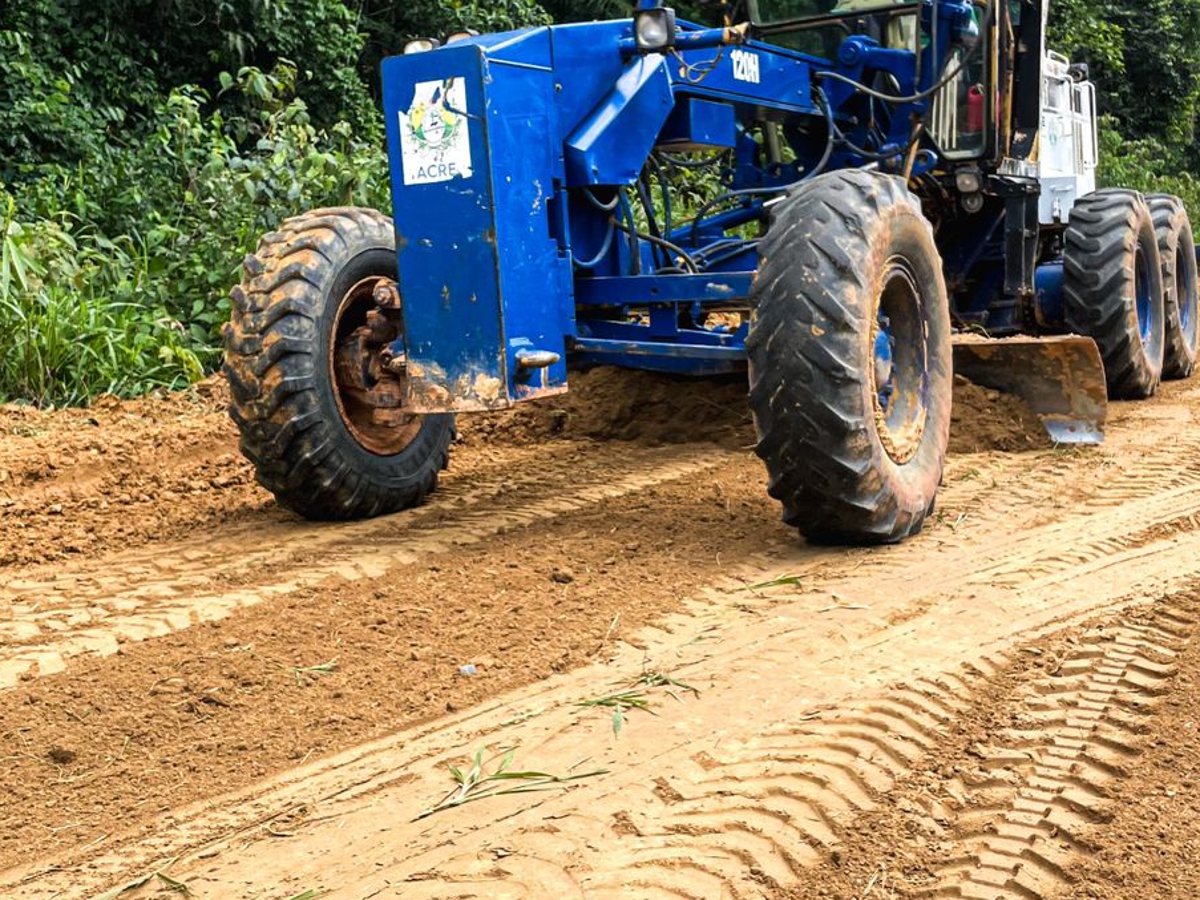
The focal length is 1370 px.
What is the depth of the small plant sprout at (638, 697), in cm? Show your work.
Edges: (579, 707), (697, 693)
Actual size ≈ 28.2 cm
Apparent size = sqrt((697 - 579)^2 + (707 - 693)^2) = 119 px
Distance = focal length * actual size / apparent size = 1370 * 28.2 / 119 = 324.7 cm
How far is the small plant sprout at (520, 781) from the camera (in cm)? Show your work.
Edges: (413, 819), (604, 773)
Actual size ≈ 40.1 cm
Apparent size = sqrt((604 - 413)^2 + (819 - 773)^2) = 196 px
Distance = focal length * actual size / apparent size = 1370 * 40.1 / 196 = 280.3 cm
